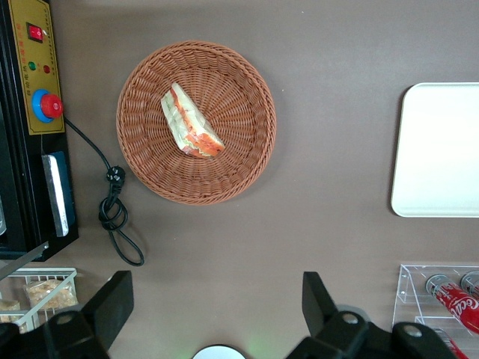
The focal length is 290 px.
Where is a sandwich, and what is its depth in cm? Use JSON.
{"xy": [191, 123], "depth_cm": 46.3}
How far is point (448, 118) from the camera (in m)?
0.56
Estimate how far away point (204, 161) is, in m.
0.58
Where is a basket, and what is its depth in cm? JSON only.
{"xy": [239, 149], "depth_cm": 57.1}
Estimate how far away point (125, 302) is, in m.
0.14
